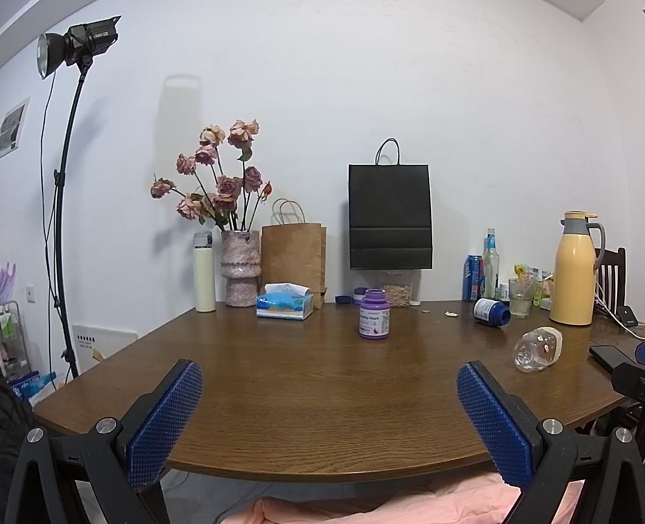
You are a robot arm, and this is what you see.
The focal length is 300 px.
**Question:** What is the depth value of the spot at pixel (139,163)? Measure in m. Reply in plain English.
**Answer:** The range from the camera to the spot at pixel (139,163) is 0.995 m.

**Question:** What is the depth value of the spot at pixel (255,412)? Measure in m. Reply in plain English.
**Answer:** The range from the camera to the spot at pixel (255,412) is 0.328 m.

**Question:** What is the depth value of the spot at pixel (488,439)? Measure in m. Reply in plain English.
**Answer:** The range from the camera to the spot at pixel (488,439) is 0.075 m.

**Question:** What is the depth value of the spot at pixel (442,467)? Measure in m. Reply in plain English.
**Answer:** The range from the camera to the spot at pixel (442,467) is 0.223 m.

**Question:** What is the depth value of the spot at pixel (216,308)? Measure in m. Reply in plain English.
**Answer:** The range from the camera to the spot at pixel (216,308) is 0.899 m.

